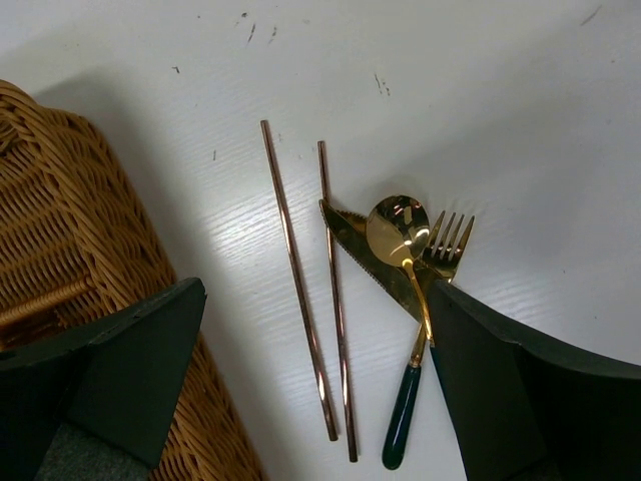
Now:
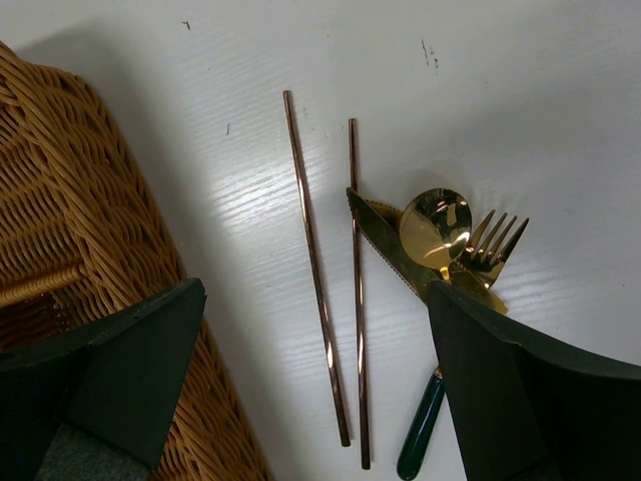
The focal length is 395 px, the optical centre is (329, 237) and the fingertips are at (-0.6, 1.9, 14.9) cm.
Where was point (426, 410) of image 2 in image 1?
[404, 400]
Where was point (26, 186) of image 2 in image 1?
[40, 212]
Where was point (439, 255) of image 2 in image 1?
[401, 252]
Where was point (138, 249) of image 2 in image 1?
[137, 263]
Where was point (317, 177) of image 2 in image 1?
[294, 193]
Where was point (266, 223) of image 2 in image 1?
[251, 236]
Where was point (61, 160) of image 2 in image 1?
[71, 186]
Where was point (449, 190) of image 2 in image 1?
[404, 196]
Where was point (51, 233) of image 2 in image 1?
[59, 255]
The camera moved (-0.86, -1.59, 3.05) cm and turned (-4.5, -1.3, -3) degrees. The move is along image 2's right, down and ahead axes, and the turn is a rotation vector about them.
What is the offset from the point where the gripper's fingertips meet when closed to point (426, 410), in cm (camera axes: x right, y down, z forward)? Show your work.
Same point in image 1: (404, 400)
Lens distortion: small
With the camera's turn undone = (404, 400) rotated by (4.5, 1.3, 3) degrees = (403, 369)
Shift in y = 369 - 410 = -41 px
Pixels from centre = 369 - 237 = 132 px
Depth = (focal length * move down - pixels from centre * move ahead) / shift = (395 * (-1.59) - 132 * 3.05) / (-41) = (-628.05 - 402.6) / (-41) = -1030.65 / (-41) = 25.1 cm
Right of the camera = (x - centre x) * depth / focal length = (426 - 329) * 25.1 / 395 = 6.2 cm
Down from the camera = (y - centre y) * depth / focal length = (410 - 237) * 25.1 / 395 = 11.0 cm
From the fingertips = (right, down, depth) - fingertips = (6.2, 11.0, 25.1) - (-0.6, 1.9, 14.9) = (6.8, 9.1, 10.2) cm
Between the fingers? no
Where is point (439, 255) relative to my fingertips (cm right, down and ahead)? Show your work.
Same point in image 1: (401, 252)
Lens distortion: small
With the camera's turn undone = (401, 252) rotated by (4.5, 1.3, 3) degrees = (410, 225)
Shift in y = 225 - 255 = -30 px
Pixels from centre = 225 - 237 = -12 px
Depth = (focal length * move down - pixels from centre * move ahead) / shift = (395 * (-1.59) - (-12) * 3.05) / (-30) = (-628.05 - (-36.6)) / (-30) = -591.45 / (-30) = 19.7 cm
Right of the camera = (x - centre x) * depth / focal length = (439 - 329) * 19.7 / 395 = 5.5 cm
Down from the camera = (y - centre y) * depth / focal length = (255 - 237) * 19.7 / 395 = 0.9 cm
From the fingertips = (right, down, depth) - fingertips = (5.5, 0.9, 19.7) - (-0.6, 1.9, 14.9) = (6.1, -1.0, 4.8) cm
Between the fingers? no
